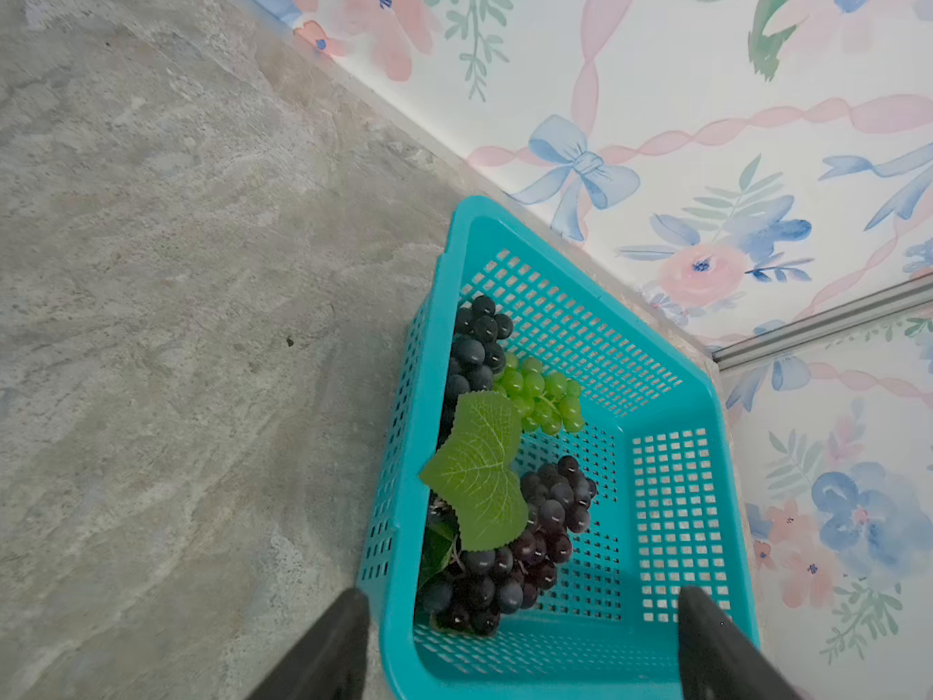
What's the sideways correction so the jaws line up with the teal basket at pixel 565,681?
20 millimetres right
What's the remaining forward stroke to the teal basket at pixel 565,681?
approx. 73 millimetres
Vertically, in the tool's frame, how far is it from the tool tip's line to the teal basket at pixel 565,681?
157 millimetres down
